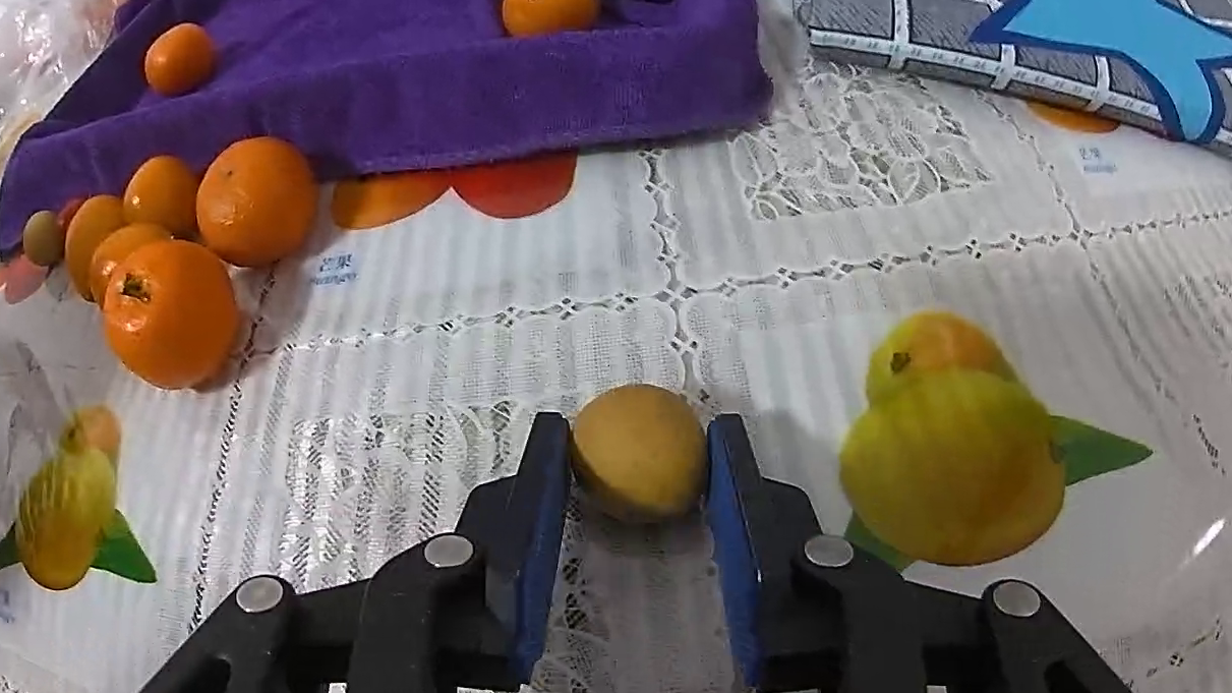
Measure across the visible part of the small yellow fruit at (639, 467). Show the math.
Physical span ≈ 2.6 cm
Opposite edges: (639, 384), (639, 521)
Span in pixels = 521 − 384 = 137 px
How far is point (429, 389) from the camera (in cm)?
14.3
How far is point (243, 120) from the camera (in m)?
0.178
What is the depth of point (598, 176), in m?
0.182
